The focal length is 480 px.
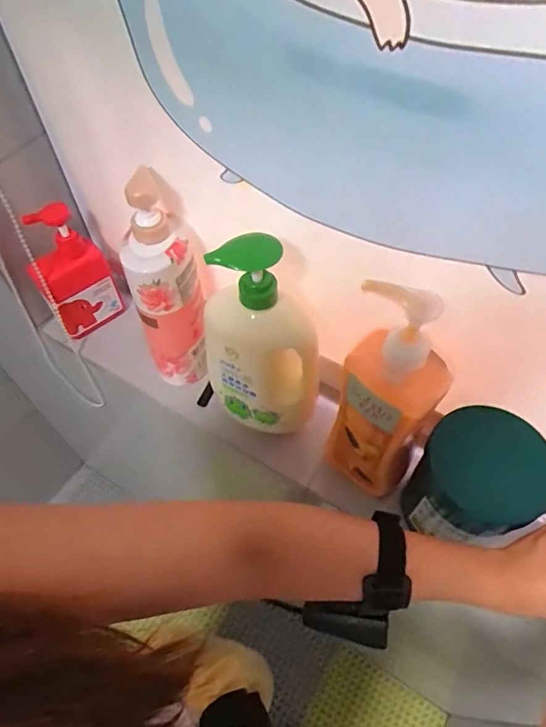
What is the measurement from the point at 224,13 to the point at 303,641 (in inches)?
53.60

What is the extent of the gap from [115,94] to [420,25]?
582mm

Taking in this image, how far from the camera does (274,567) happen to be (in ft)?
1.159

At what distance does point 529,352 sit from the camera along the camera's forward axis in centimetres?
39.1

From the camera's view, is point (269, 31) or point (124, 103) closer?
point (269, 31)

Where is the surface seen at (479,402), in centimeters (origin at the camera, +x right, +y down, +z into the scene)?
(19.8, 3.7, 46.0)

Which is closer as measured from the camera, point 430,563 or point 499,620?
point 430,563

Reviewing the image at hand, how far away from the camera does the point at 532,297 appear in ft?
1.142

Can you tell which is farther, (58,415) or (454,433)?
(58,415)

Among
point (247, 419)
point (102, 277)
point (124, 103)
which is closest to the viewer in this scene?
point (247, 419)

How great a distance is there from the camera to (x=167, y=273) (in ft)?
1.590

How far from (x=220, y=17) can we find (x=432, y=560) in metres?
0.399

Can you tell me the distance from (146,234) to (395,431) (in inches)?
11.91

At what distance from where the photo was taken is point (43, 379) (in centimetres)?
118.6

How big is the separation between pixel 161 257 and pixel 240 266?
12.9 cm

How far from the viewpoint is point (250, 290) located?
42.1 cm

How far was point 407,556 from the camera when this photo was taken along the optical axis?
361 millimetres

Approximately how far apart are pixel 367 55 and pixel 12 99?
0.403 meters

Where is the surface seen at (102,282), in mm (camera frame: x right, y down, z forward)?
(-226, -107, 636)

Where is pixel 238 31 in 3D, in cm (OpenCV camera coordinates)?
(-2.2, -20.9, 30.3)

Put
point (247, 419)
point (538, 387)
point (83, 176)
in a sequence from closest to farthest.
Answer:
point (538, 387) < point (247, 419) < point (83, 176)

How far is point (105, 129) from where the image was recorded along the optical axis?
805 mm

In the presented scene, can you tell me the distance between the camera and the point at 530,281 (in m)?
0.339
